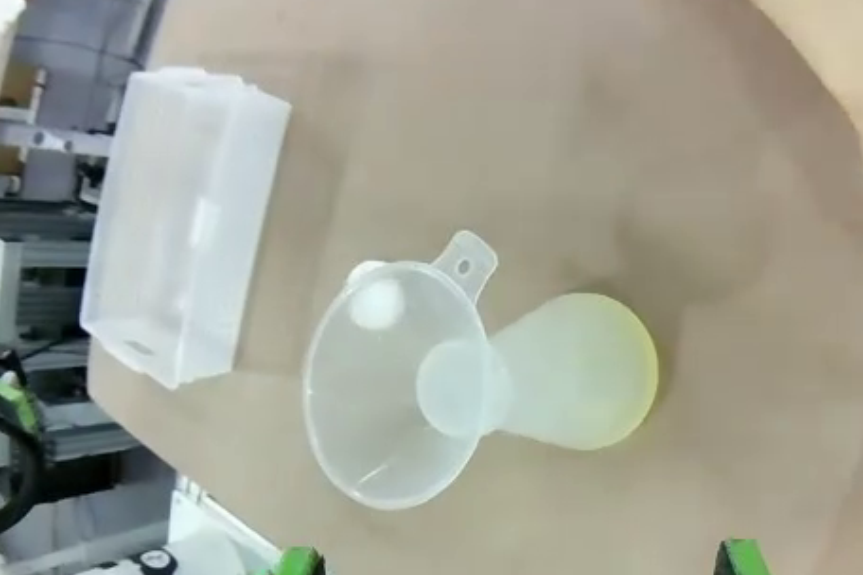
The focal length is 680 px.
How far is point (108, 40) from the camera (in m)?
2.355
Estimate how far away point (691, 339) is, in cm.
42.5
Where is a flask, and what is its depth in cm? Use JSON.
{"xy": [580, 371], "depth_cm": 37.9}
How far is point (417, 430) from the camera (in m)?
0.320
